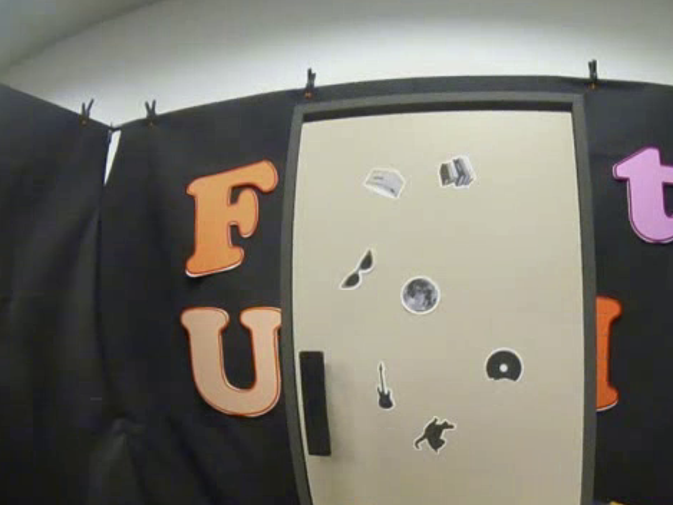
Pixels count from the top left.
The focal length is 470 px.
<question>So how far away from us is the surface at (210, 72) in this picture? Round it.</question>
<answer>~146 centimeters</answer>
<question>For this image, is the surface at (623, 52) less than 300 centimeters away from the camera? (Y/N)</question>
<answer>Y</answer>
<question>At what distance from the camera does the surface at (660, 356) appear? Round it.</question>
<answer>~93 centimeters</answer>
